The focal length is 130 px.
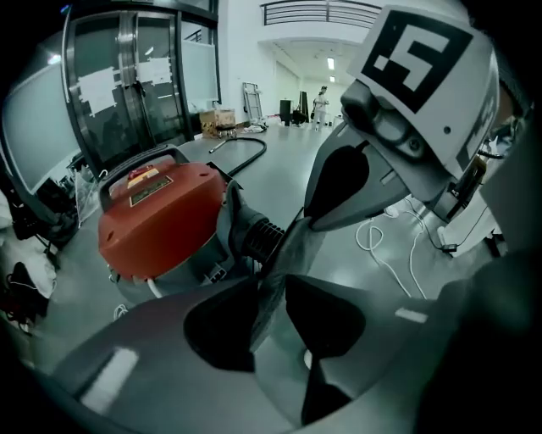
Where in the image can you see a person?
[321, 104]

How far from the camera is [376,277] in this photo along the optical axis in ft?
1.49

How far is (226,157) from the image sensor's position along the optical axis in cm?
129.7

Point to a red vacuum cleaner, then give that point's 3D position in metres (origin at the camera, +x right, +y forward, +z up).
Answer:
(162, 221), at (-0.102, 0.099, -0.005)

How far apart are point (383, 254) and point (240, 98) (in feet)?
11.85

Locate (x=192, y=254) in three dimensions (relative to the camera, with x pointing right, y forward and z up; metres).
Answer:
(-0.092, 0.134, -0.046)

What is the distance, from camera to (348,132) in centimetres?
10.0

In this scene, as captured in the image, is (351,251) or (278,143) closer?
(351,251)

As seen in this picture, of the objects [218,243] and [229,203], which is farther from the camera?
[218,243]

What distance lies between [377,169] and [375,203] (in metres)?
0.03

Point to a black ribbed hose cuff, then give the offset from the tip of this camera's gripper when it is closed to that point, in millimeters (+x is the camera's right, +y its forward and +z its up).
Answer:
[258,238], offset (-22, 33, 28)

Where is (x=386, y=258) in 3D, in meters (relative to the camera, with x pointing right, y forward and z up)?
(0.599, 0.512, -0.219)

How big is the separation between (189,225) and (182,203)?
0.079ft

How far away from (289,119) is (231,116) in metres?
2.93

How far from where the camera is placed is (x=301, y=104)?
4991 mm

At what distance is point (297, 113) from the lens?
4.61 meters

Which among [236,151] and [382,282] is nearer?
[382,282]

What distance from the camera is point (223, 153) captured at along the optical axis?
1.38 meters

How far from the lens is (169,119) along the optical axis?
144.7cm

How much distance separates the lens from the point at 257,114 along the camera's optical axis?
110.15 inches
